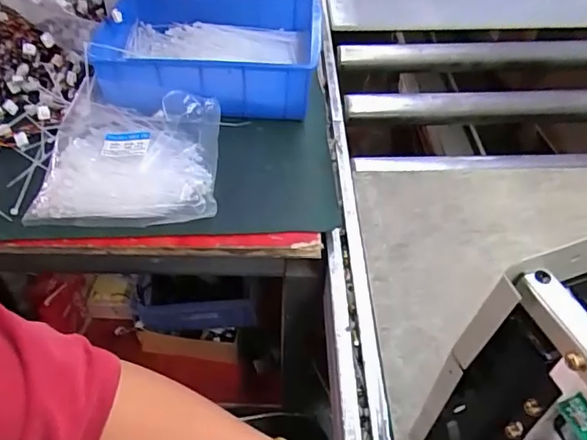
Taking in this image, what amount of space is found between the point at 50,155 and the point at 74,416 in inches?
15.41

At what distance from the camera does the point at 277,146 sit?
0.66 metres

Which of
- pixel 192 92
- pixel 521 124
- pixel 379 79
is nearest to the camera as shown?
pixel 192 92

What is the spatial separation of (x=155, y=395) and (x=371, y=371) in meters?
0.21

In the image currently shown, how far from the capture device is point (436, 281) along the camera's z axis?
557mm

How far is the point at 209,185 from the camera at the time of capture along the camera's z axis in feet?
1.94

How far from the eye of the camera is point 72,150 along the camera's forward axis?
1.978 ft

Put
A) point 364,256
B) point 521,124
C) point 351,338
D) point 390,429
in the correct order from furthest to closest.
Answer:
point 521,124
point 364,256
point 351,338
point 390,429

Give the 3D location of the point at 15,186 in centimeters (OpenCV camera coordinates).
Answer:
(-33.1, -3.9, 60.3)

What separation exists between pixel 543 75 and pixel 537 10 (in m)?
0.29

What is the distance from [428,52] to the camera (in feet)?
2.96

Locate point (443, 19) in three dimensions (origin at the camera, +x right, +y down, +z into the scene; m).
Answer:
(0.335, -0.451, 1.178)

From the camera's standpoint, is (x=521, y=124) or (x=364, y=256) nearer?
(x=364, y=256)

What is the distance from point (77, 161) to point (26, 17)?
0.31m

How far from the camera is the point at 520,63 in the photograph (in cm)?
92.0

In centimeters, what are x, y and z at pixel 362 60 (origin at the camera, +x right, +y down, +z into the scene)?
(11.9, -27.9, 91.0)

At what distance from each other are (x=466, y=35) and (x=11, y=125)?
74.6 centimetres

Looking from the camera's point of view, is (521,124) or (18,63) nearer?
(18,63)

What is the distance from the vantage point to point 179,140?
2.106 feet

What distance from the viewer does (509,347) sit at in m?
0.32

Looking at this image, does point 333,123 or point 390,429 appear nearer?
point 390,429

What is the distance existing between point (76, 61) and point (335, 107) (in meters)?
0.37

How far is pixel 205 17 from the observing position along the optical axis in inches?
30.38
